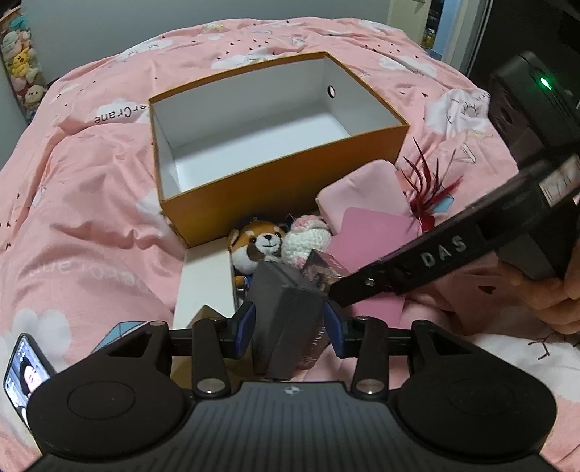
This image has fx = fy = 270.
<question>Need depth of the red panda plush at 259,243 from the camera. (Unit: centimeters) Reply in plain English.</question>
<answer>The range from the camera to the red panda plush at 259,243 is 28.2 centimeters.</answer>
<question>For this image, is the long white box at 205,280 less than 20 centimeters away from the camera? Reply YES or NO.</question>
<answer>NO.</answer>
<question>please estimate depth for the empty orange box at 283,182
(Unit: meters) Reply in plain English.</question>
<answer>In camera coordinates, the empty orange box at 283,182 has a depth of 0.287 meters.</answer>
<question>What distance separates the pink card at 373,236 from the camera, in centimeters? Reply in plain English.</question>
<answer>The depth of the pink card at 373,236 is 23.1 centimeters.</answer>
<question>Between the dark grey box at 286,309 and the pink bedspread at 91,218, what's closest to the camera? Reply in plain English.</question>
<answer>In this photo, of the dark grey box at 286,309 and the pink bedspread at 91,218, the one closer to the camera is the dark grey box.</answer>
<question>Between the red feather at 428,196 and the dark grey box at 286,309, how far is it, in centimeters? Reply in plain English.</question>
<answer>A string stretched from the dark grey box at 286,309 to the red feather at 428,196 would measure 22.1 centimeters.</answer>
